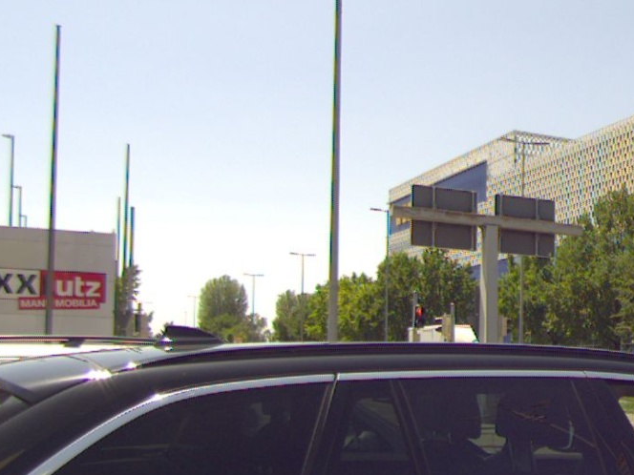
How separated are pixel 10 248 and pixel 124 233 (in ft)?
65.5

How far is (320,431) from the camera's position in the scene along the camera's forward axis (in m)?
2.43

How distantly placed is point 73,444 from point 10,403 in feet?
0.53

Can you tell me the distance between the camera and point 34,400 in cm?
248

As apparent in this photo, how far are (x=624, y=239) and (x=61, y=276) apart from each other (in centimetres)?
4852

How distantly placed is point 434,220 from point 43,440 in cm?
2632

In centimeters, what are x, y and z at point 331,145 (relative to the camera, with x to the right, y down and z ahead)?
(47, -216, 2423)

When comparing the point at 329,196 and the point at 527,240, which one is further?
the point at 527,240

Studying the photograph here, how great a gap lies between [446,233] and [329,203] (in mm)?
5497

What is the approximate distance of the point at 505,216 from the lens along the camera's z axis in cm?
2826

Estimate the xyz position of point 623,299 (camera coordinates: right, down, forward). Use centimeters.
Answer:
(2269, 421, 6787)

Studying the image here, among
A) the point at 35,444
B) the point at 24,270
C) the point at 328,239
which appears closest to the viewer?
the point at 35,444

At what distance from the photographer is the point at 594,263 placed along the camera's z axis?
76.8 metres

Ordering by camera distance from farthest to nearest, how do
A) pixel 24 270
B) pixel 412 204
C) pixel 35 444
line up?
pixel 24 270 > pixel 412 204 > pixel 35 444

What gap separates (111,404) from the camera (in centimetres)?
240

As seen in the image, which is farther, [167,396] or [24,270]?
[24,270]

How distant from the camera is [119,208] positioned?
48188 mm

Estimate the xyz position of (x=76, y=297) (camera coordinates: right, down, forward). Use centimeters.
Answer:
(-825, 218, 3684)

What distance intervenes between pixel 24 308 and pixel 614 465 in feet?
112

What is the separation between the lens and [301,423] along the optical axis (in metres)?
2.54

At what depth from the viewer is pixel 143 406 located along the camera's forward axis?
93.8 inches

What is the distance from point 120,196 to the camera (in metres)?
48.3

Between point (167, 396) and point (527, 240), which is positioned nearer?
point (167, 396)
